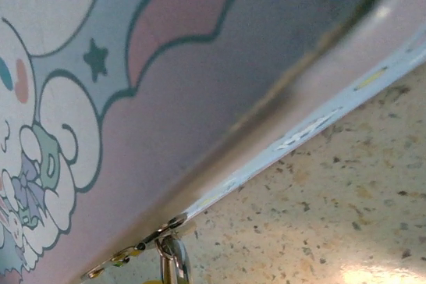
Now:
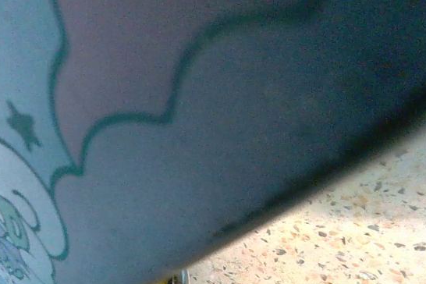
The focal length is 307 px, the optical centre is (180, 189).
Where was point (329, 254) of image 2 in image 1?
out of view
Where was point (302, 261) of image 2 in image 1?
out of view
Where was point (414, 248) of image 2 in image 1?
out of view
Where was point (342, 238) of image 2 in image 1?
out of view
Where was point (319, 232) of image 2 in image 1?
out of view
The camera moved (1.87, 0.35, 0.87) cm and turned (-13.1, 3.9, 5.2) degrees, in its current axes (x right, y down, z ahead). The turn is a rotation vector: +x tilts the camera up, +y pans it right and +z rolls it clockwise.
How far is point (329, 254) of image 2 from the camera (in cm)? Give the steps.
Same point in image 1: out of view, so can't triangulate
Depth: about 10.8 cm
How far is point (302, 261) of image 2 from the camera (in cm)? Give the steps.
Same point in image 1: out of view, so can't triangulate
Depth: about 11.7 cm
